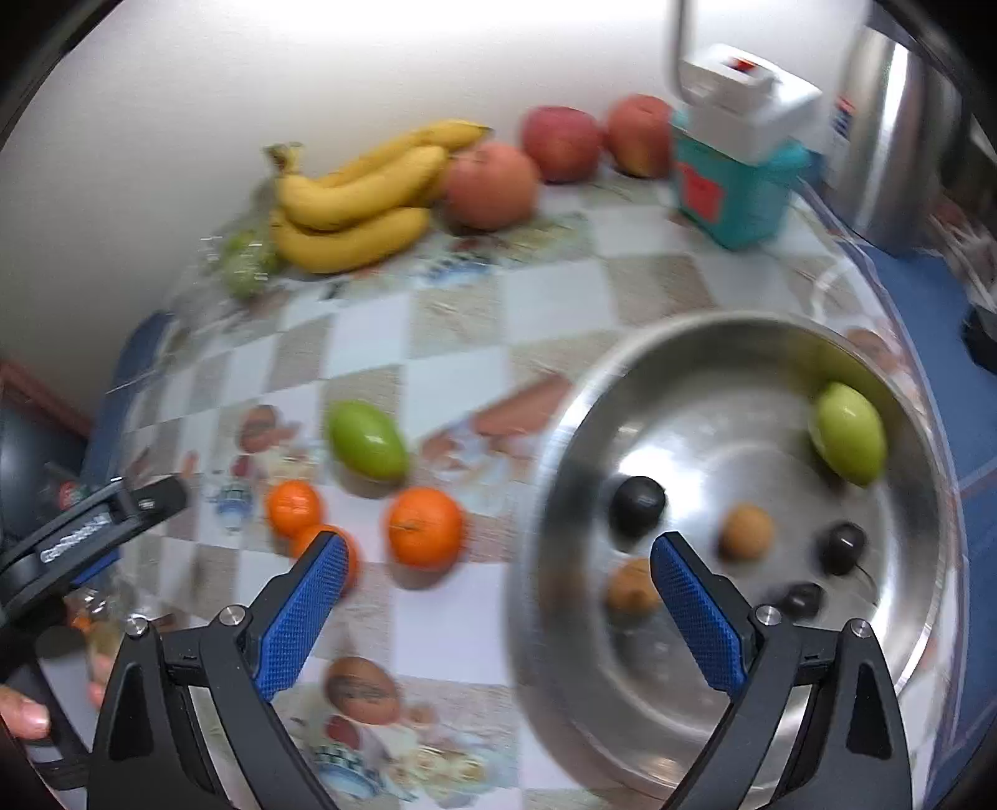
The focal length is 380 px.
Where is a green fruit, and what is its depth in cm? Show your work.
Pixel: (365, 440)
Edge pixels: (367, 402), (367, 477)
Span in the image = 477 - 402 = 75 px
Actual span ≈ 3.9 cm
Depth = focal length × actual span / span in the image = 380 × 3.9 / 75 = 19.8 cm
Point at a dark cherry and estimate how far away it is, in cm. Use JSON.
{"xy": [639, 501], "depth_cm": 15.0}
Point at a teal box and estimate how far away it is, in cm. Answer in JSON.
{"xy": [739, 204], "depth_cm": 17.3}
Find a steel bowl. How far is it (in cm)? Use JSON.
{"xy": [701, 406], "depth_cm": 17.6}
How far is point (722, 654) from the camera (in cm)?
6.1
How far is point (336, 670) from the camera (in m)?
0.169
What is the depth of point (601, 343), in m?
0.205
